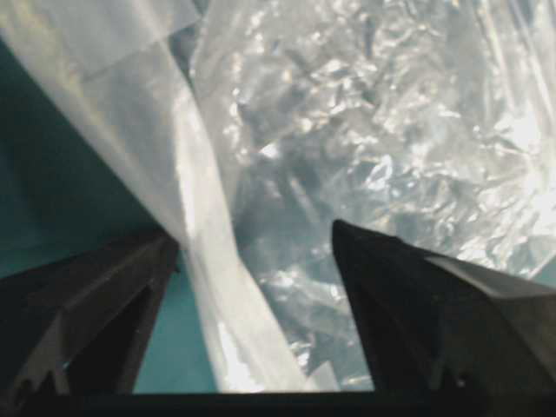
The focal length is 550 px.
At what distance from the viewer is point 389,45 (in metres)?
0.198

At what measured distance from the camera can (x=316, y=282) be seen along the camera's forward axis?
0.193 metres

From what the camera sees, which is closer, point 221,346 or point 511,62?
point 221,346

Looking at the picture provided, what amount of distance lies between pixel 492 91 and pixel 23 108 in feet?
0.588

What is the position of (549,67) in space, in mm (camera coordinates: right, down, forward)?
(127, -62, 248)

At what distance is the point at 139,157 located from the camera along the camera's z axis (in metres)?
0.167

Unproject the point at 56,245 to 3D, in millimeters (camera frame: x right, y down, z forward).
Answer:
(-55, 11, 145)

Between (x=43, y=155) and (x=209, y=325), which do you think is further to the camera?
(x=209, y=325)

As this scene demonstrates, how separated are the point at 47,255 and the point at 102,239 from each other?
22 mm

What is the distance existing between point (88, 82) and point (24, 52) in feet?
0.062

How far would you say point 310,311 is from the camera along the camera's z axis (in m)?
0.194

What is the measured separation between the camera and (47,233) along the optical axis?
0.143 m

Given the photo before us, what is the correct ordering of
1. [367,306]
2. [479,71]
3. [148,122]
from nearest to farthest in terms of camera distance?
[367,306] < [148,122] < [479,71]

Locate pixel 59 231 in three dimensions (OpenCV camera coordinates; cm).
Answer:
(-5.4, 0.7, 14.4)

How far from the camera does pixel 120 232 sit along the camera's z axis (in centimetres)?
16.9

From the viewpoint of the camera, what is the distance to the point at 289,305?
0.191m

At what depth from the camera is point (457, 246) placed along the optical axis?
21.3 cm

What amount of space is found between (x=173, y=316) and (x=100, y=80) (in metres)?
0.076

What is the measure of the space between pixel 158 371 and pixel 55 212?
0.212 feet

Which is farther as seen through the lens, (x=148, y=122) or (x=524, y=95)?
(x=524, y=95)

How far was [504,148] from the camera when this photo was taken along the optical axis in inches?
9.00

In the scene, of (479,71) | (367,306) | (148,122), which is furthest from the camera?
(479,71)

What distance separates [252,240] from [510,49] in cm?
14.2
